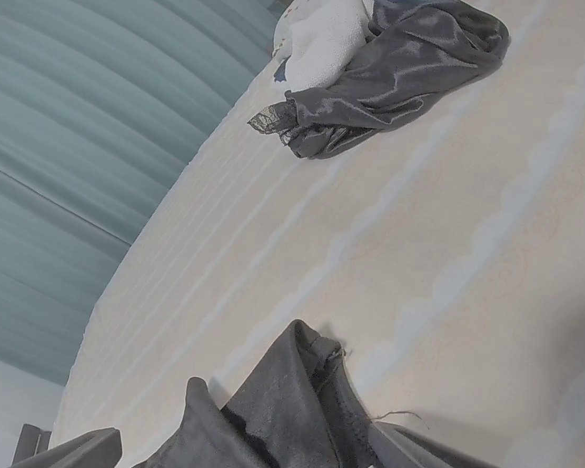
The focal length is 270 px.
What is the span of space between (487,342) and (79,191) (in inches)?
67.19

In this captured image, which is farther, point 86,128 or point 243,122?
point 86,128

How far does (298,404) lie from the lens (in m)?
0.115

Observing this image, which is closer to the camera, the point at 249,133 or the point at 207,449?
the point at 207,449

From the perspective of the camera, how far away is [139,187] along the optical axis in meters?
1.377

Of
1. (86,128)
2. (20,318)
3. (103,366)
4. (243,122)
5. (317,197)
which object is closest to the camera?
(317,197)

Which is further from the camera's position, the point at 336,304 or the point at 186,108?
the point at 186,108

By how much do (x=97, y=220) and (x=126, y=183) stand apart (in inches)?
11.26

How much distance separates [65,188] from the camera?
119.9 centimetres

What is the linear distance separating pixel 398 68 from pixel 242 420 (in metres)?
0.278

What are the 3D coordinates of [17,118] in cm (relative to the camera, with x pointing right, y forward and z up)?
(-135.2, 95.6, 70.1)

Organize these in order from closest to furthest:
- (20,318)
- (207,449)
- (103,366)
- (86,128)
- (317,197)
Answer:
(207,449) → (317,197) → (103,366) → (86,128) → (20,318)

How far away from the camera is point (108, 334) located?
1.936 feet

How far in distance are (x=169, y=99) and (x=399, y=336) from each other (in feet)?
5.023

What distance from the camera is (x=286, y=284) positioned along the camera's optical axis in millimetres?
207

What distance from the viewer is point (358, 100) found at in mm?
237

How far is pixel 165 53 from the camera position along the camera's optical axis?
1.191m

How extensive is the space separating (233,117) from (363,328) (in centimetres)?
92.2

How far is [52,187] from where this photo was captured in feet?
3.811

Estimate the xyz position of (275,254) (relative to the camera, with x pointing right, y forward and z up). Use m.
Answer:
(-0.015, 0.243, -0.017)

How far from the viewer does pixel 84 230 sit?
4.319 feet

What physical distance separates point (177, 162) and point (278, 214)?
4.389ft

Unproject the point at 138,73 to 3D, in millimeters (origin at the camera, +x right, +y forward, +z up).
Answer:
(-713, 1170, 843)
